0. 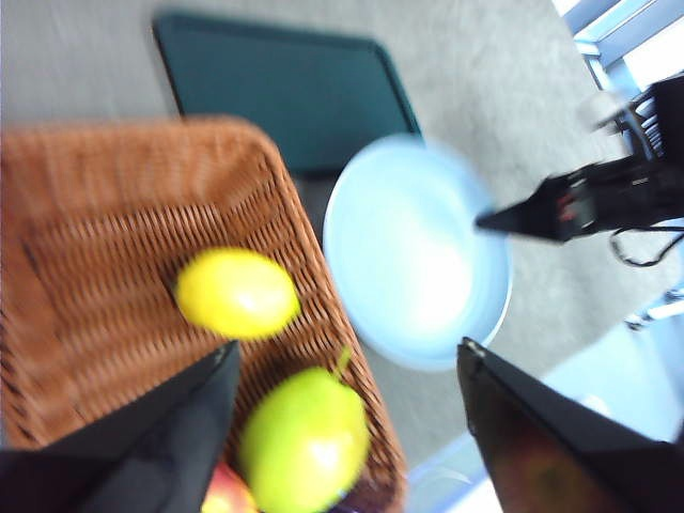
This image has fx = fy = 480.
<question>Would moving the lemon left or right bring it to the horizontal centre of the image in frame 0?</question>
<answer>right</answer>
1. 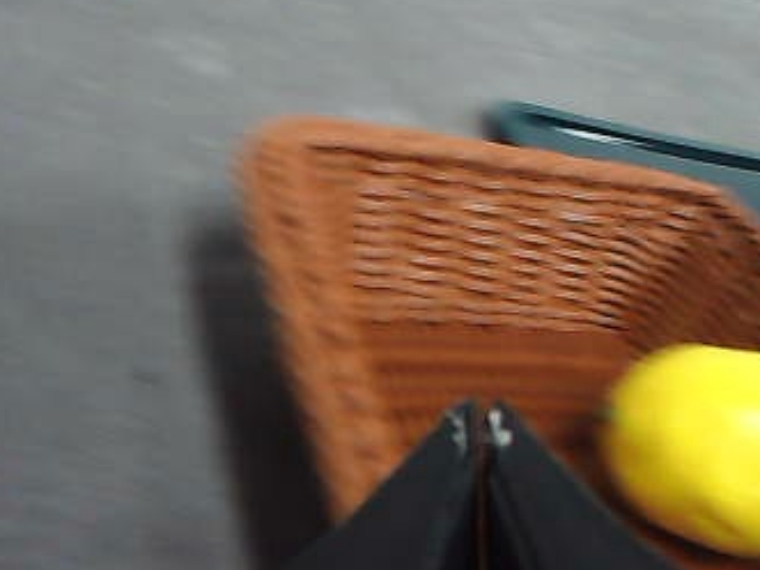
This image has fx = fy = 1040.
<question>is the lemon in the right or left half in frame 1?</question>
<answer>right</answer>
